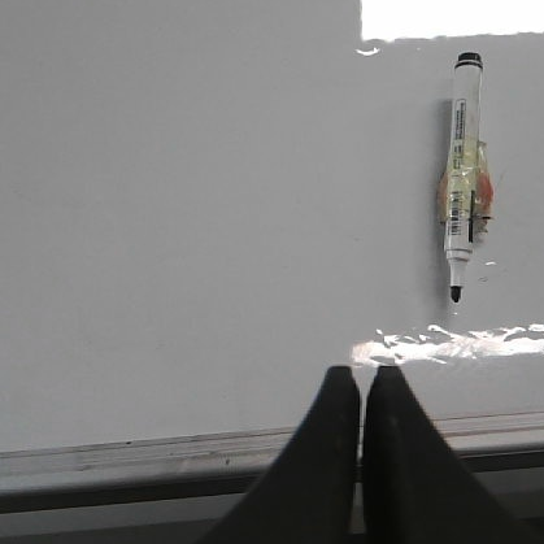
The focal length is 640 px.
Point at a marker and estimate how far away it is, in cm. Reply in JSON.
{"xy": [462, 159], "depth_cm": 33.5}
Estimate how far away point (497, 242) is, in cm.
35.2
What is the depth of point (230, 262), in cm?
33.7
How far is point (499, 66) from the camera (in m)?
0.38
